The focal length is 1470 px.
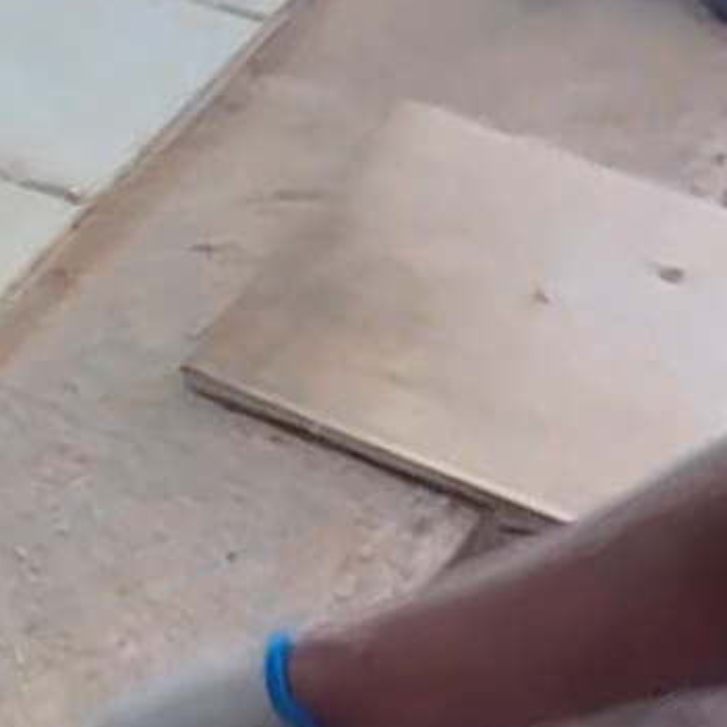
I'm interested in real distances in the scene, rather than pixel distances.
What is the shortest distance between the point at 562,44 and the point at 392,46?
0.136 m

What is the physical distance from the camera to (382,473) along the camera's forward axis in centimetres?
77.9

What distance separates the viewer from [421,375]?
83.8cm

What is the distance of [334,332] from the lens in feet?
2.803

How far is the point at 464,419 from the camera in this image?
81.9cm

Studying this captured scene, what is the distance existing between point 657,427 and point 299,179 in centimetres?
28.9

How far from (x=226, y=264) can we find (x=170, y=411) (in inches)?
5.35

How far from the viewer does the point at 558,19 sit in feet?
3.733

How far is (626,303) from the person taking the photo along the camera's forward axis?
0.902 metres

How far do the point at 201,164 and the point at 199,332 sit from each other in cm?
16.1

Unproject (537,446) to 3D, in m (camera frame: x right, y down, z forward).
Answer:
(0.095, 0.046, 0.814)

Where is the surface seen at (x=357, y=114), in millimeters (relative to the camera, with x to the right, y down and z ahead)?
(-5, -167, 1008)

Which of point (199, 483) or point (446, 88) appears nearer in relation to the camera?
point (199, 483)

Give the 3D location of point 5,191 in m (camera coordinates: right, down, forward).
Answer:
(-0.236, -0.113, 0.966)

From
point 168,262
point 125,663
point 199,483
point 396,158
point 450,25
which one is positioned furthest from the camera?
point 450,25

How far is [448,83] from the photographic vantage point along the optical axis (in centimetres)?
105.3

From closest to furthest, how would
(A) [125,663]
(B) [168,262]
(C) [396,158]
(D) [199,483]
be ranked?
(A) [125,663]
(D) [199,483]
(B) [168,262]
(C) [396,158]

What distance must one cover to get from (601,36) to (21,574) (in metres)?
0.641

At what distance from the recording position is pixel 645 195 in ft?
3.272

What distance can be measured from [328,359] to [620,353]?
6.68 inches

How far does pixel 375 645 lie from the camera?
0.526 meters

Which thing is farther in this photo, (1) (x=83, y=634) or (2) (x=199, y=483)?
(2) (x=199, y=483)

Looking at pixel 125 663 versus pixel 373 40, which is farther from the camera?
pixel 373 40
